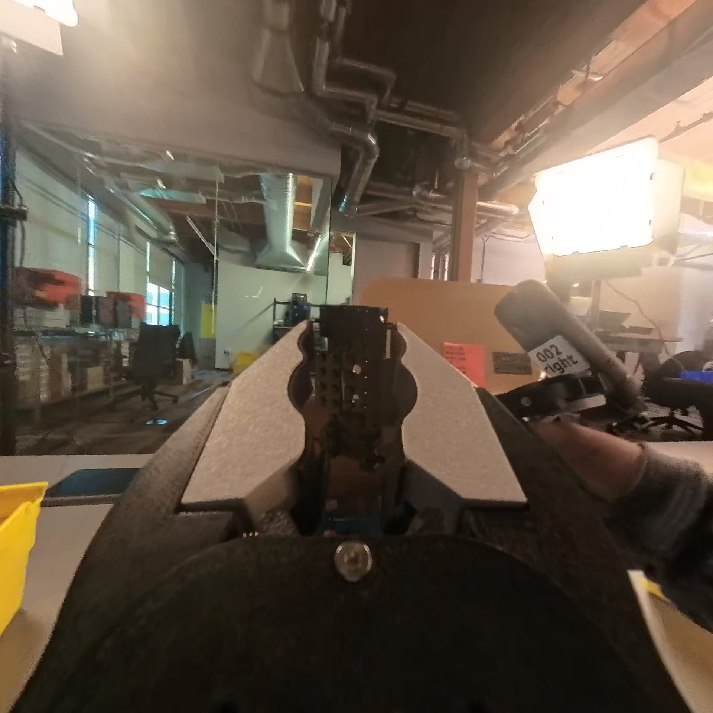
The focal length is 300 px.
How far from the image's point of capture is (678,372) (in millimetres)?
3239

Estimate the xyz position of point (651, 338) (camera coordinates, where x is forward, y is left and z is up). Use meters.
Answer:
(2.307, -2.278, 0.142)

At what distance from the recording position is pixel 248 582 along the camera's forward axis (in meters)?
0.05

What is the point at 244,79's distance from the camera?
2449 millimetres

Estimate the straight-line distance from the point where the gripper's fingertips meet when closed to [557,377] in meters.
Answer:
0.13

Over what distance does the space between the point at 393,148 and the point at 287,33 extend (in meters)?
1.50

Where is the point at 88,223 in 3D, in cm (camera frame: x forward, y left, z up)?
(439.9, 393.5, 195.8)

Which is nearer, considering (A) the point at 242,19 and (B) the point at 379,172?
(A) the point at 242,19

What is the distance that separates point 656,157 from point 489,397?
0.84 meters

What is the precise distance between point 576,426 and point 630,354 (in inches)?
145.49

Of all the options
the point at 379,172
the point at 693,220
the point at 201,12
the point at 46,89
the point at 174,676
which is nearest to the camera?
the point at 174,676

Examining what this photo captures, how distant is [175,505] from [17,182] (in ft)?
17.07

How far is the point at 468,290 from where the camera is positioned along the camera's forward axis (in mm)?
569

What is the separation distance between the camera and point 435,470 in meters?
0.07

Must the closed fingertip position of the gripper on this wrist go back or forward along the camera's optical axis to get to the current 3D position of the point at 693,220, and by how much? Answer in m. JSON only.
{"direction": "forward", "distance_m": 4.154}

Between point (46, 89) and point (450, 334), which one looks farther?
point (46, 89)

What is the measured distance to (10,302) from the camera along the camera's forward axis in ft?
2.03

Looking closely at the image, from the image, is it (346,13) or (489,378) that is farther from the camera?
(346,13)

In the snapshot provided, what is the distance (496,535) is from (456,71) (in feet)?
11.05

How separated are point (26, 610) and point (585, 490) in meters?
0.44

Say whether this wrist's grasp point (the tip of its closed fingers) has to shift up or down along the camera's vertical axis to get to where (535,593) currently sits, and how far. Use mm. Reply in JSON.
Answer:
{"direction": "down", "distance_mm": 52}

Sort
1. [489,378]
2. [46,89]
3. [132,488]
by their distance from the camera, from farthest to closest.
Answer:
[46,89]
[489,378]
[132,488]

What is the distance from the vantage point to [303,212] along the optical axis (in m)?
4.89

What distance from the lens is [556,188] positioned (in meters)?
0.71

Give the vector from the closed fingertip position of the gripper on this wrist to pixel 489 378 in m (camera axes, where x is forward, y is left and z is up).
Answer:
(0.379, -0.236, -0.054)

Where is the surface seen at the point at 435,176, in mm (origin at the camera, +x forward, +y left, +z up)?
(3289, -868, 1974)

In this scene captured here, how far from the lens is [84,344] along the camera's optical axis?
11.713 feet
